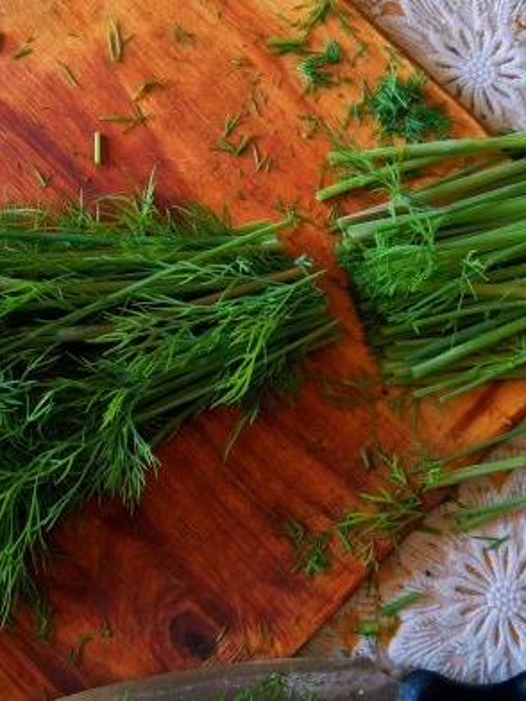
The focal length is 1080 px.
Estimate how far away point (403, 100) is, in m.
0.36
